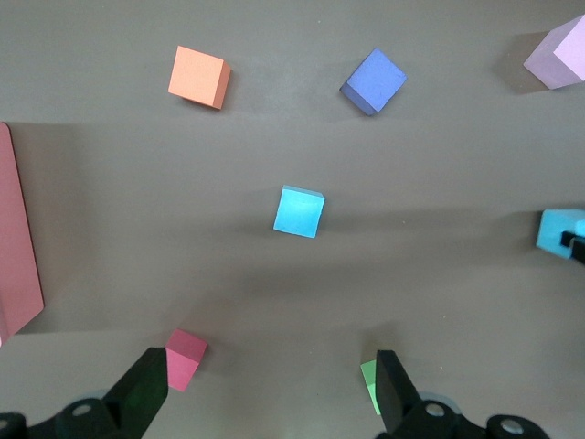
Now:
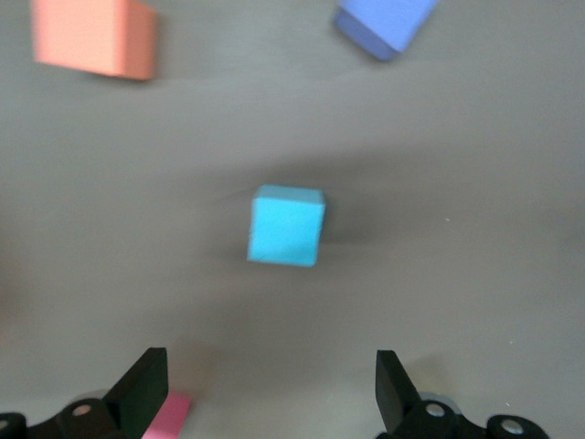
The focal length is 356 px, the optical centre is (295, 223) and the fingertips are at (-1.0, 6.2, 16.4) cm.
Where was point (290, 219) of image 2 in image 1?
[302, 205]
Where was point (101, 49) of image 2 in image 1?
[205, 89]
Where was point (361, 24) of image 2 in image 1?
[357, 93]
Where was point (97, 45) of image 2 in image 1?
[204, 86]
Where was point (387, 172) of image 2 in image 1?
[366, 186]
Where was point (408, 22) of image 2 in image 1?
[384, 95]
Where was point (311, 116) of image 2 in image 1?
[320, 144]
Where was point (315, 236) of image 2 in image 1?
[317, 219]
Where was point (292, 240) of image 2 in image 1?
[302, 219]
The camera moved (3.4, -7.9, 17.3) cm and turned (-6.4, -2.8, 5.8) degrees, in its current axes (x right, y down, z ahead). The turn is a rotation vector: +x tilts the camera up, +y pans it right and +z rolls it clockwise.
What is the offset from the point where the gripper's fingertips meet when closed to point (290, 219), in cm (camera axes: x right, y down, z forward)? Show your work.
In image 1: (302, 205)
Lens distortion: small
Corrected for the turn = (302, 205) rotated by (6.4, 2.8, -5.8) degrees = (316, 163)
Parallax in y = 163 - 219 = -56 px
Pixels from centre = 163 - 223 = -60 px
Depth = (focal length · move down - pixels from centre · move ahead) / parallax = (356 · (-7.9) - (-60) · 17.3) / (-56) = (-2812.4 - (-1038)) / (-56) = -1774.4 / (-56) = 31.7 cm
Right of the camera = (x - centre x) · depth / focal length = (290 - 295) · 31.7 / 356 = -0.4 cm
Down from the camera = (y - centre y) · depth / focal length = (219 - 223) · 31.7 / 356 = -0.4 cm
From the fingertips = (right, down, depth) - fingertips = (-0.4, -0.4, 31.7) - (-1.0, 6.2, 16.4) = (0.6, -6.6, 15.3) cm
Between the fingers? no
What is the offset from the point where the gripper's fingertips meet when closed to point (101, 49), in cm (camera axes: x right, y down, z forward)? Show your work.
In image 1: (205, 89)
Lens distortion: small
Corrected for the turn = (205, 89) rotated by (6.4, 2.8, -5.8) degrees = (204, 53)
Parallax in x = 204 - 101 = 103 px
Pixels from centre = 204 - 295 = -91 px
Depth = (focal length · move right - pixels from centre · move ahead) / parallax = (356 · 3.4 - (-91) · 17.3) / 103 = (1210.4 - (-1574.3)) / 103 = 2784.7 / 103 = 27.0 cm
Right of the camera ≈ -15.0 cm
Down from the camera ≈ -13.3 cm
From the fingertips = (right, down, depth) - fingertips = (-15.0, -13.3, 27.0) - (-1.0, 6.2, 16.4) = (-14.0, -19.5, 10.6) cm
Between the fingers? no
